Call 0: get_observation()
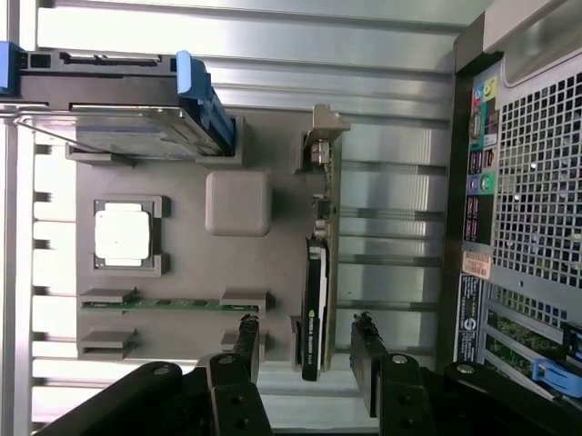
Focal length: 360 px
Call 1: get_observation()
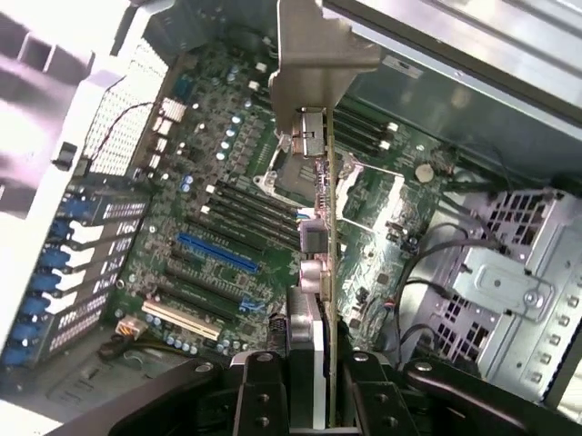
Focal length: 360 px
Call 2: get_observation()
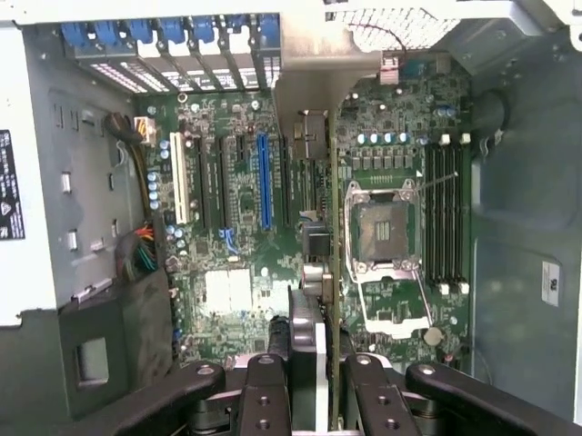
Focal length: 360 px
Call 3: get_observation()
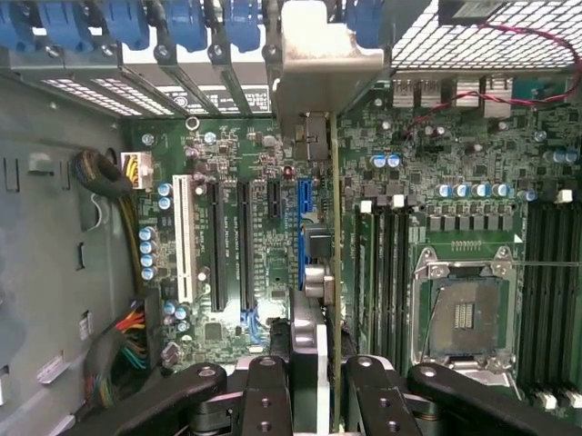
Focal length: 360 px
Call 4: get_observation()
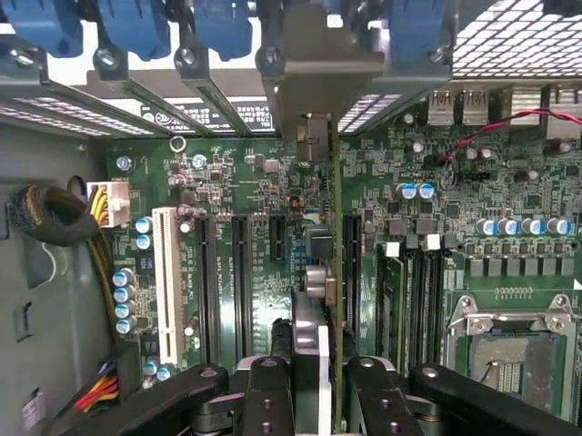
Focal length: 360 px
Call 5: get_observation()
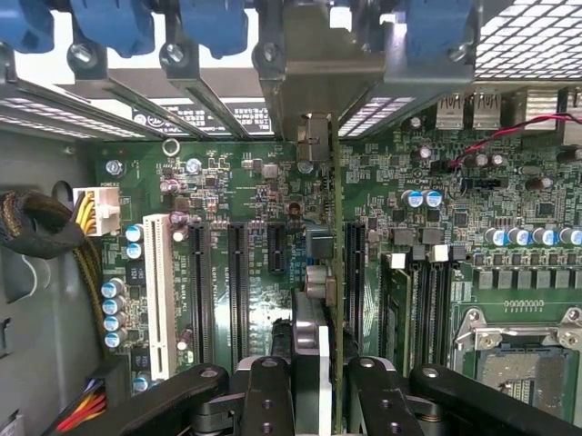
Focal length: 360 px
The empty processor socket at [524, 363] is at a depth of 19.7 centimeters.
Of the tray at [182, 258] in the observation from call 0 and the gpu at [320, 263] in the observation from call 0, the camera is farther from the tray.
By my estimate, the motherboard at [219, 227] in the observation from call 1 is 38.3 centimeters from the camera.
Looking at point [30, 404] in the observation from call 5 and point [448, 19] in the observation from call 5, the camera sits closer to point [448, 19] in the observation from call 5.
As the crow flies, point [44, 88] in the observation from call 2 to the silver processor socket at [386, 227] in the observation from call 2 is 29.9 centimeters.
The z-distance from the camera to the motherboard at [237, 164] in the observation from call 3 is 24.4 centimeters.
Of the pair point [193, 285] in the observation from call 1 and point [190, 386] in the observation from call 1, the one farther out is point [193, 285] in the observation from call 1.
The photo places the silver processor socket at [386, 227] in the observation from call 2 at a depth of 36.0 centimeters.
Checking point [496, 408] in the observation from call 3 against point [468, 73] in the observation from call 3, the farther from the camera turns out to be point [468, 73] in the observation from call 3.
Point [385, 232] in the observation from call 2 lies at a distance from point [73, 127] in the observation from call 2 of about 28.2 centimeters.
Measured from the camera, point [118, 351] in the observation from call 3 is 20.5 centimeters away.
